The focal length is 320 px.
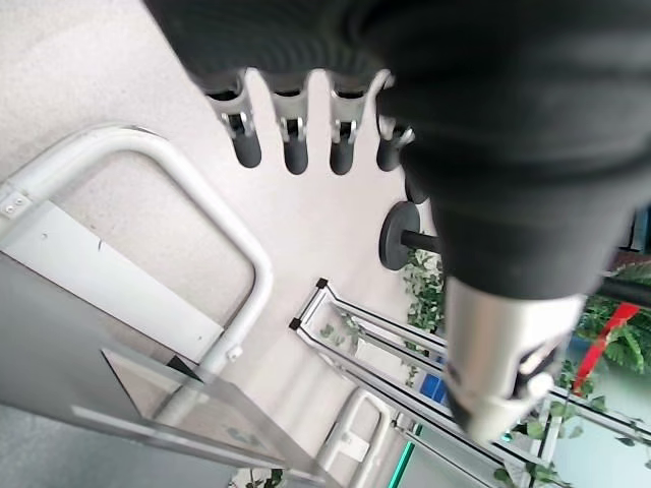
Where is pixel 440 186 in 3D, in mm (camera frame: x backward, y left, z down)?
(-63, -21, -15)

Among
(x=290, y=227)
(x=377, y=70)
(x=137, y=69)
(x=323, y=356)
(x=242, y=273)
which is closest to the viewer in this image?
(x=377, y=70)

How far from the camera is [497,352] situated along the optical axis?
7.4cm

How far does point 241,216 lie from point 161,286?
0.847 ft

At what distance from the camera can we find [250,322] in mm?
820

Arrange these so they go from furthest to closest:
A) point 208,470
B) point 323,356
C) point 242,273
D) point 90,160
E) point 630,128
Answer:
1. point 323,356
2. point 242,273
3. point 90,160
4. point 208,470
5. point 630,128

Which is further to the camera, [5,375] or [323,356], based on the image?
[323,356]

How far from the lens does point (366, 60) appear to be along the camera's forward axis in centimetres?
7.0

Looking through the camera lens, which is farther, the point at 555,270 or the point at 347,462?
the point at 347,462

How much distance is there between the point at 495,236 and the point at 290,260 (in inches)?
36.64

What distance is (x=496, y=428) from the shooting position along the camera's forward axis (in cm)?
8.9

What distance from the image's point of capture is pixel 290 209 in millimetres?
940

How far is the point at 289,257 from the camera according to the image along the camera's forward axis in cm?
97.0

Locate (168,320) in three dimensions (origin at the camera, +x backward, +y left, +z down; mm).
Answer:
(-672, 346, 121)

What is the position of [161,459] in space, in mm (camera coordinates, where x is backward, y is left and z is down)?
(-223, 119, 137)

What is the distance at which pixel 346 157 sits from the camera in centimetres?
19.3

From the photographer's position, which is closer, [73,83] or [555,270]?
[555,270]

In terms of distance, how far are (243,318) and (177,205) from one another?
315 mm

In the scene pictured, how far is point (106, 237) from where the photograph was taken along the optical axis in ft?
1.879

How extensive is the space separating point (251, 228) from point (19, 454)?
0.714 meters

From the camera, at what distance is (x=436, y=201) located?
0.066 m

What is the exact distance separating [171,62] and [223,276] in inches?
17.85

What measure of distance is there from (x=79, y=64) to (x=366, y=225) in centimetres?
96.8
